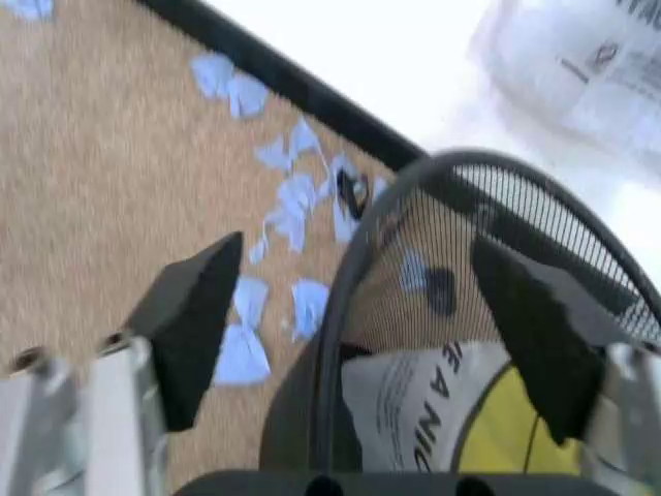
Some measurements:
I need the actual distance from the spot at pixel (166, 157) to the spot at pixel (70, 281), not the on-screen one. Approximately 14.7 centimetres.
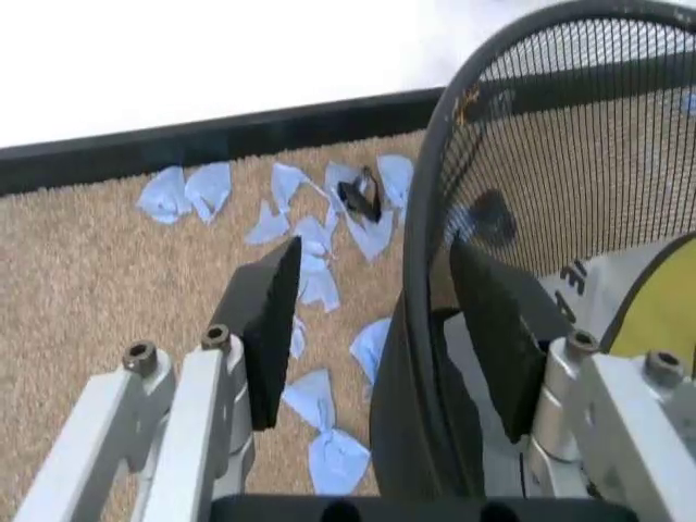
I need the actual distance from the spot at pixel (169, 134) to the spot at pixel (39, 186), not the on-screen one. Approximately 15.9 centimetres.
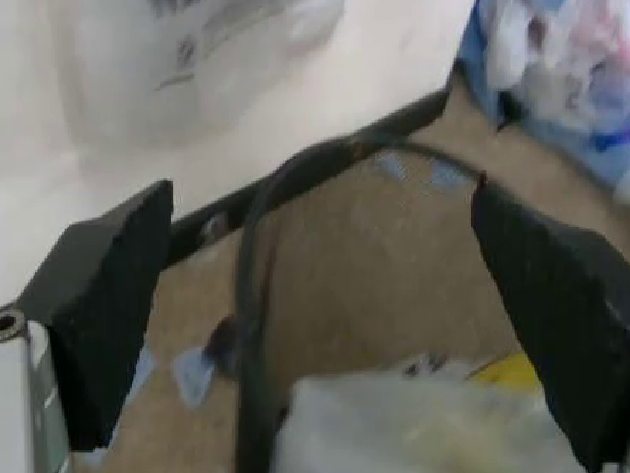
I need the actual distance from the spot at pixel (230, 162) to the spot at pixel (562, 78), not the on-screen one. Approximately 73.5 centimetres.
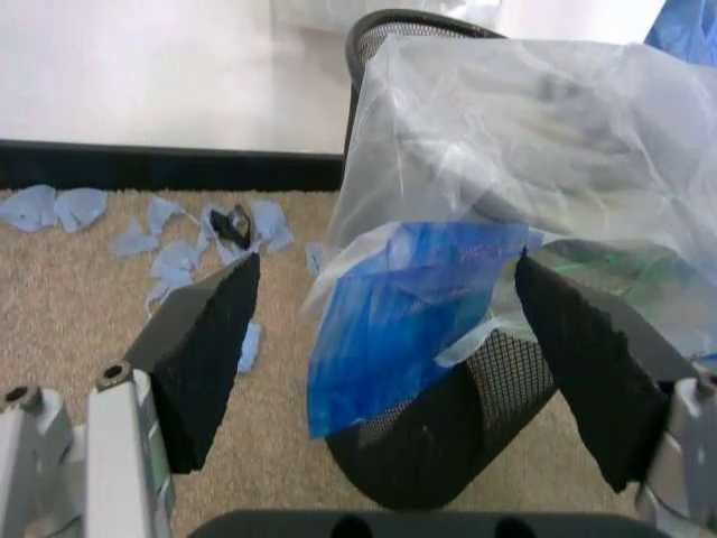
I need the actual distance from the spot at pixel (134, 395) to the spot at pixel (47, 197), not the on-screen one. Approximately 51.1 centimetres.
